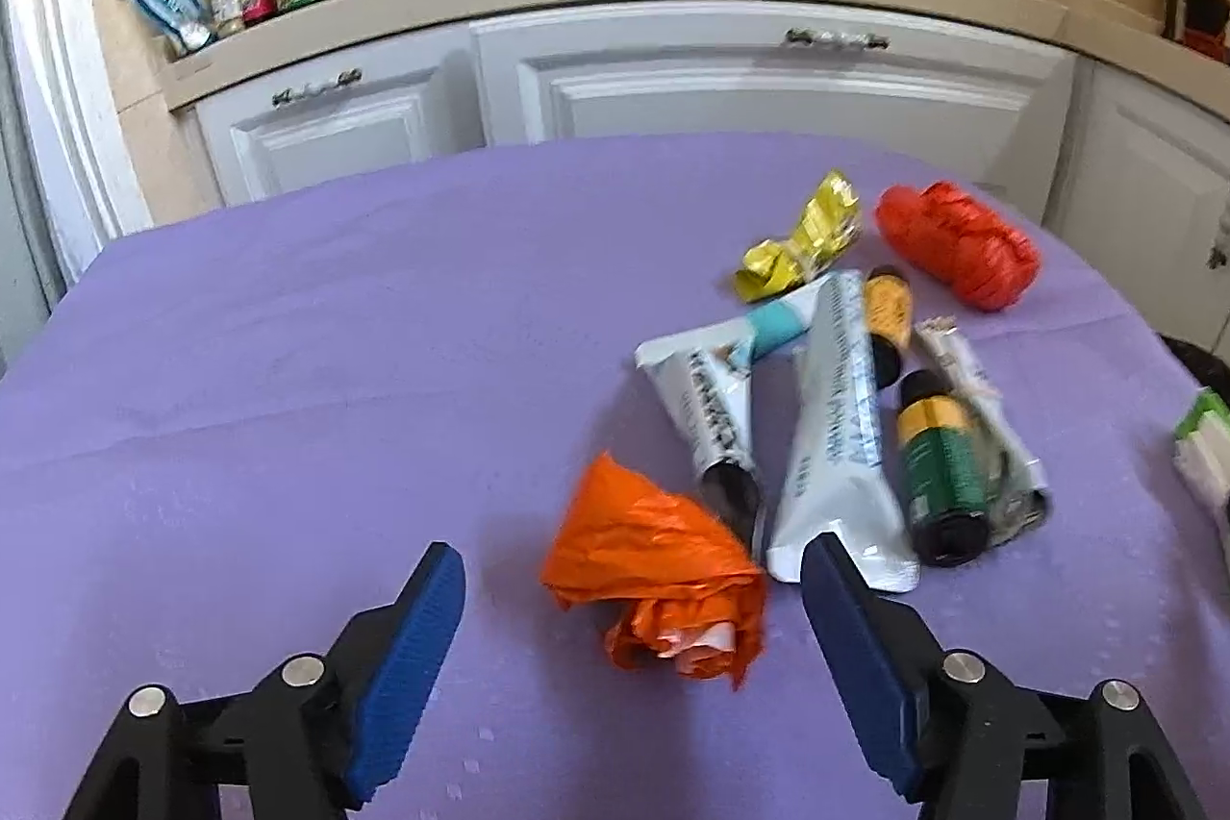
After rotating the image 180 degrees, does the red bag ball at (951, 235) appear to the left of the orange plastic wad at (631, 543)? Yes
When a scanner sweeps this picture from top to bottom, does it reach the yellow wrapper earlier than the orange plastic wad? Yes
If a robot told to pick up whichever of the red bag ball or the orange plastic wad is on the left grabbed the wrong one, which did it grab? The red bag ball
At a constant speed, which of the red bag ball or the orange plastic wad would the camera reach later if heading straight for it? The red bag ball
